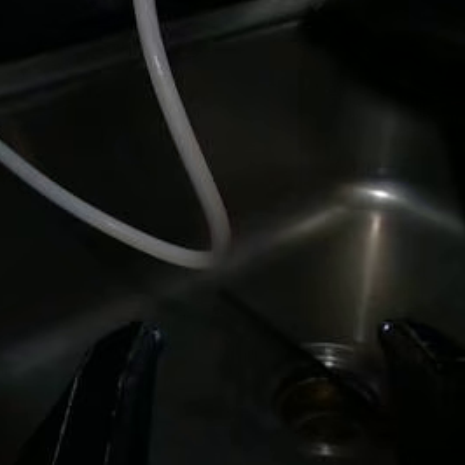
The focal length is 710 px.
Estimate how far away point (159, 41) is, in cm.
35.5
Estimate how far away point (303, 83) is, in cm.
60.0
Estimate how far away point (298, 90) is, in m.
0.600
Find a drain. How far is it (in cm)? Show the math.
Location: (336, 423)
Opposite edges: (274, 408), (378, 394)
Size in pixels = √((378 - 274)² + (408 - 394)²) = 105 px
True size ≈ 7.9 cm
Depth = focal length · true size / size in pixels = 710 · 7.9 / 105 = 53.4 cm
